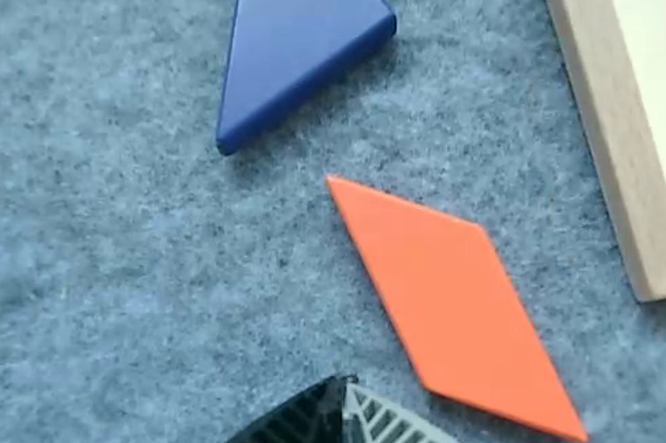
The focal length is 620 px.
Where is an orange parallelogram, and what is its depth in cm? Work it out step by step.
Position in the image: (456, 306)
Edges: (399, 337), (510, 281)
Apparent size = √((510 - 399)² + (337 - 281)²) = 124 px
Real size ≈ 2.5 cm
Depth = focal length × real size / apparent size = 620 × 2.5 / 124 = 12.5 cm
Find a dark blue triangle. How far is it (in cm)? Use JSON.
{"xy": [294, 40], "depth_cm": 12.7}
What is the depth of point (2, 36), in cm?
13.8
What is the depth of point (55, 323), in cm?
13.5
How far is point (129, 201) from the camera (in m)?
0.14
